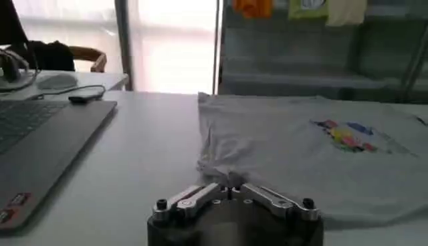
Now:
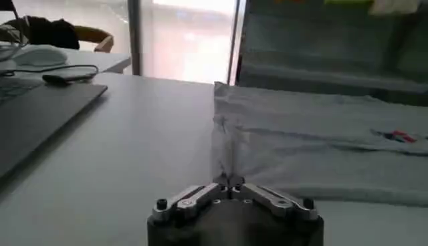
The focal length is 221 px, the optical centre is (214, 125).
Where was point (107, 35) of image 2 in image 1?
[100, 54]
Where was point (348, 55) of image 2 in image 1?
[317, 59]
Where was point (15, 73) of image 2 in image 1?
[44, 96]
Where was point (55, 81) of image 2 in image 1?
[77, 100]
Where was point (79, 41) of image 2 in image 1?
[74, 60]
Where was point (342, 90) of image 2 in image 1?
[315, 90]
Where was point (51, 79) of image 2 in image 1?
[74, 99]
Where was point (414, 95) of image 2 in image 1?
[374, 92]
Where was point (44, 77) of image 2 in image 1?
[70, 98]
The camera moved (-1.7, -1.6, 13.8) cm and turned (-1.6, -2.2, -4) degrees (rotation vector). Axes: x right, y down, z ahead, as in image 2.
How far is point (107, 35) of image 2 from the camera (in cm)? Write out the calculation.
Match in image 1: (100, 54)
Lens distortion: small
With the camera's turn undone = (100, 54) rotated by (1.6, 2.2, 4) degrees = (115, 41)
Disparity in x = 115 - 107 = 8 px, too small to triangulate
Depth by eye ~ 134.5 cm
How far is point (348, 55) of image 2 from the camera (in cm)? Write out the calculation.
Match in image 1: (317, 59)
Lens distortion: small
With the camera's turn undone = (317, 59) rotated by (1.6, 2.2, 4) degrees = (333, 59)
Disparity in x = 333 - 348 = -15 px
Pixels from centre = 333 - 214 = 119 px
Depth = (focal length * move right - pixels from centre * move ahead) / disparity = (221 * (-1.7) - 119 * 13.8) / (-15) = (-375.7 - 1642.2) / (-15) = -2017.9 / (-15) = 134.5 cm
